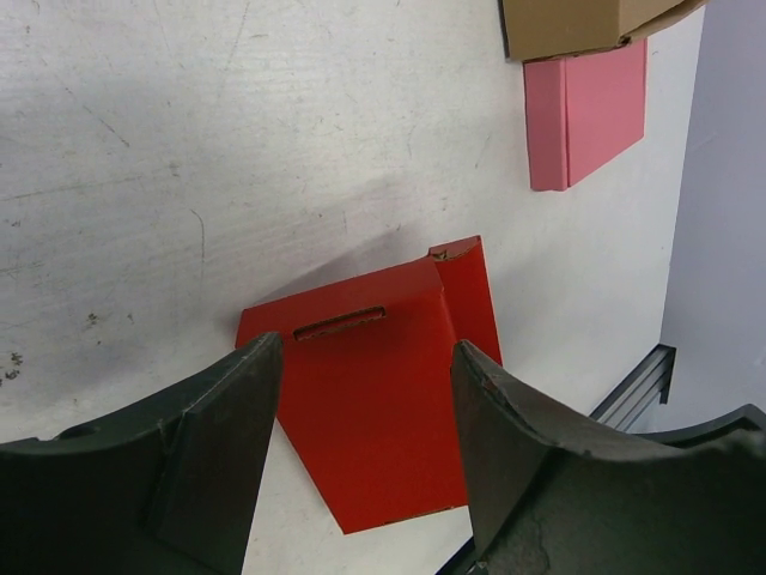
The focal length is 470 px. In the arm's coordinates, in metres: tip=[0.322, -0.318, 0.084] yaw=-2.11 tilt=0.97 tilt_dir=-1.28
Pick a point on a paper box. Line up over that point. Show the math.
Paper box: at (365, 416)
Going straight down, the gripper lands at: (312, 327)
Gap right in the picture ≈ 0.022 m
Gap up in the picture ≈ -0.041 m
Picture right, in the arm's axes = (cos(yaw), sin(yaw)) = (cos(-2.11), sin(-2.11)) = (-0.513, -0.858)
Picture up, in the arm's axes = (-sin(yaw), cos(yaw)) = (0.858, -0.513)
Move = gap right * picture right + gap up * picture up = 0.022 * (-0.513, -0.858) + (-0.041) * (0.858, -0.513) = (-0.046, 0.002) m
Goal = tip + move = (0.322, -0.318) + (-0.046, 0.002) = (0.276, -0.316) m
Distance to move = sqrt((-0.046)^2 + 0.002^2) = 0.046 m
Lined up before the move (within 0.02 m)? 0.046 >= 0.02, so no
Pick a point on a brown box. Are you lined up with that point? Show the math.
Brown box: at (546, 29)
Going straight down, the gripper lands at: (312, 327)
Gap right in the picture ≈ 0.161 m
Gap up in the picture ≈ 0.132 m
Picture right, in the arm's axes = (cos(yaw), sin(yaw)) = (cos(-2.11), sin(-2.11)) = (-0.513, -0.858)
Picture up, in the arm's axes = (-sin(yaw), cos(yaw)) = (0.858, -0.513)
Move = gap right * picture right + gap up * picture up = 0.161 * (-0.513, -0.858) + 0.132 * (0.858, -0.513) = (0.031, -0.206) m
Goal = tip + move = (0.322, -0.318) + (0.031, -0.206) = (0.353, -0.524) m
Distance to move = sqrt(0.031^2 + (-0.206)^2) = 0.208 m
Lined up (within 0.02 m)? 0.208 >= 0.02, so no
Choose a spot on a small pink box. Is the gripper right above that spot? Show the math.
Small pink box: at (587, 101)
Going straight down, the gripper lands at: (312, 327)
Gap right in the picture ≈ 0.220 m
Gap up in the picture ≈ 0.101 m
Picture right, in the arm's axes = (cos(yaw), sin(yaw)) = (cos(-2.11), sin(-2.11)) = (-0.513, -0.858)
Picture up, in the arm's axes = (-sin(yaw), cos(yaw)) = (0.858, -0.513)
Move = gap right * picture right + gap up * picture up = 0.220 * (-0.513, -0.858) + 0.101 * (0.858, -0.513) = (-0.026, -0.241) m
Goal = tip + move = (0.322, -0.318) + (-0.026, -0.241) = (0.296, -0.559) m
Distance to move = sqrt((-0.026)^2 + (-0.241)^2) = 0.242 m
Lined up (within 0.02 m)? 0.242 >= 0.02, so no
